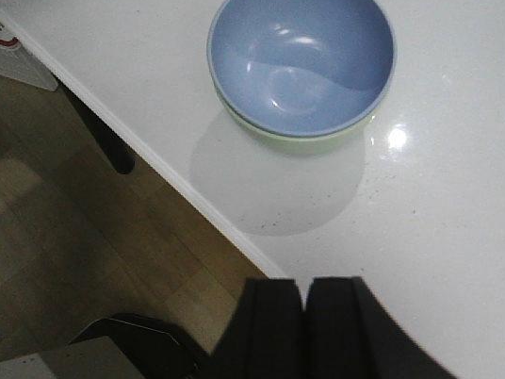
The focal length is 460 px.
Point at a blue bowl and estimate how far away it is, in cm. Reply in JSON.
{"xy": [301, 47], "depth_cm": 38.7}
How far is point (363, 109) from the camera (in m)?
0.350
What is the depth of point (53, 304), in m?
1.124
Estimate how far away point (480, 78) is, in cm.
40.7
